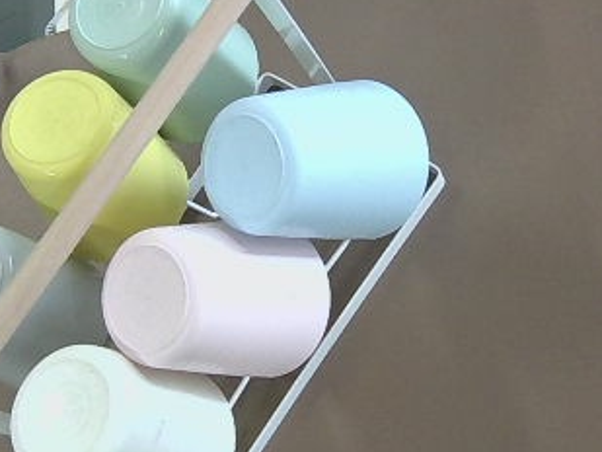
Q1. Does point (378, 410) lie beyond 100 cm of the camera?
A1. nope

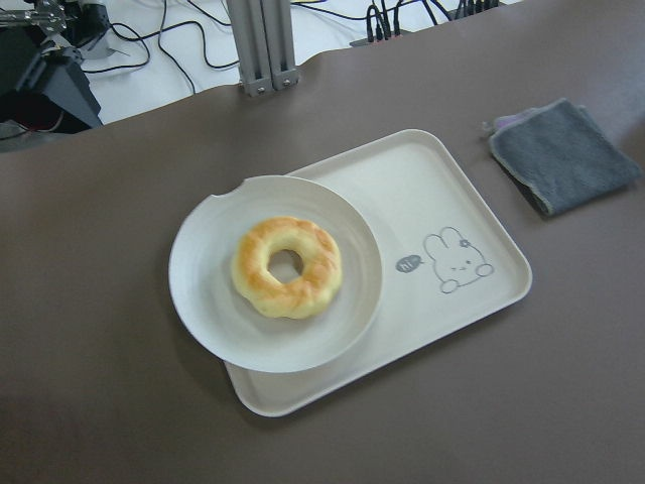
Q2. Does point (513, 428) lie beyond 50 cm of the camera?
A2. nope

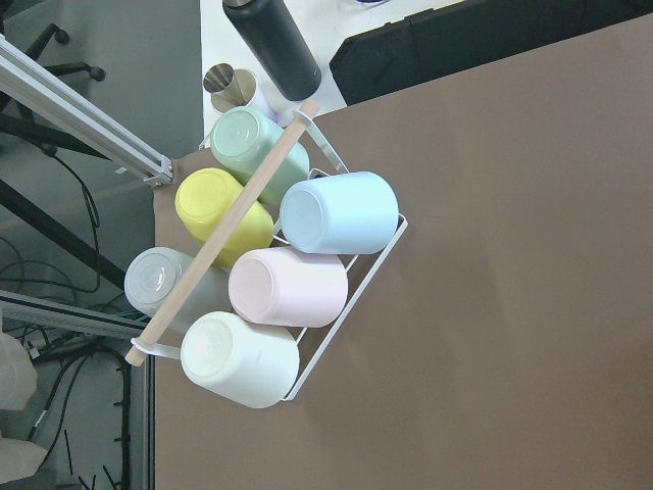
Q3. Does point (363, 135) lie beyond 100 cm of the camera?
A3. nope

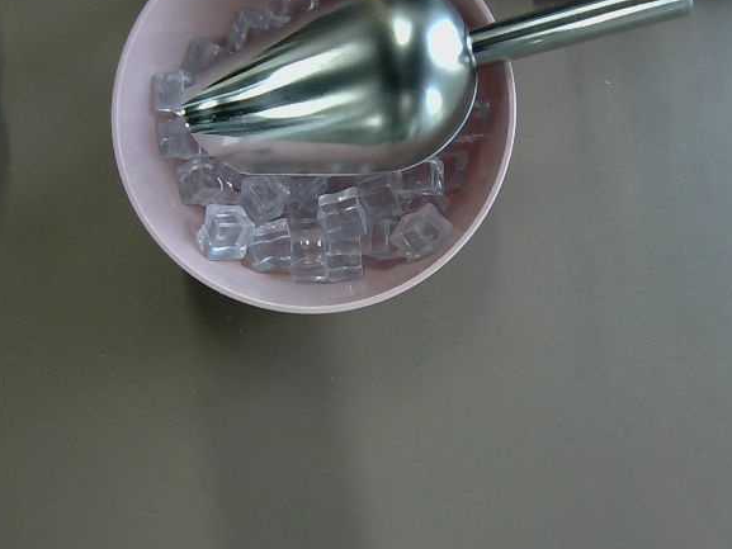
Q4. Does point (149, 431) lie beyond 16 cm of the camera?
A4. yep

